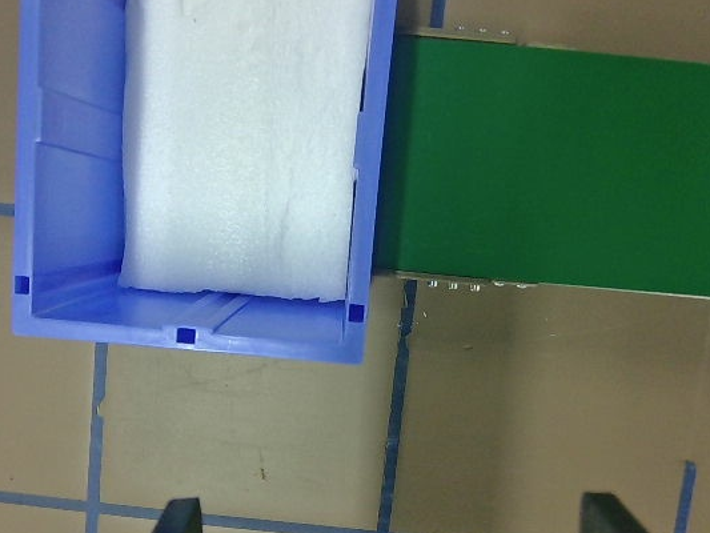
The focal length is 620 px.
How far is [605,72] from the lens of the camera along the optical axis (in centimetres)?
41.6

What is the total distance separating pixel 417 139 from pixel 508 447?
0.26 meters

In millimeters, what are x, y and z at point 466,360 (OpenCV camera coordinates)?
(89, 75, 498)

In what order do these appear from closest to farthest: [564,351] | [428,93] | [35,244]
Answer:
[35,244], [428,93], [564,351]

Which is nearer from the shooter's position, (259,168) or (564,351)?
(259,168)

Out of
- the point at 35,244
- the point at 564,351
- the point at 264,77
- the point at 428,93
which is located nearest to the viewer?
the point at 35,244

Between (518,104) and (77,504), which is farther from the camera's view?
(77,504)

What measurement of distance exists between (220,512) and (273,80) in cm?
34.8

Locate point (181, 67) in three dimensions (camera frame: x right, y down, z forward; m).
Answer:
(-0.123, -0.142, 0.446)

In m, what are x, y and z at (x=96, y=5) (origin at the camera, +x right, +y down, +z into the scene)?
(-0.172, -0.173, 0.415)

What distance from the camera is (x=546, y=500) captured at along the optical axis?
20.07 inches

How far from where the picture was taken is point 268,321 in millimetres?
404

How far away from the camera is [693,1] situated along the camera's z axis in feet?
1.53

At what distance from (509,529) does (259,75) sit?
41.1cm

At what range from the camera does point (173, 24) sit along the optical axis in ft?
1.46

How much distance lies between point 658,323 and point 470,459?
0.18 metres

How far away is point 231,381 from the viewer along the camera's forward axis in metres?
0.50

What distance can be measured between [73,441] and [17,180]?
249mm

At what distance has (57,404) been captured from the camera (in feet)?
1.65

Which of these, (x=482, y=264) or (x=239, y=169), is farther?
(x=239, y=169)

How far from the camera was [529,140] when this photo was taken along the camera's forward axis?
0.42 meters

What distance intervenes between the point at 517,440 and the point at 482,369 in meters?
0.07

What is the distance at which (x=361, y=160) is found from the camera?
1.164 feet
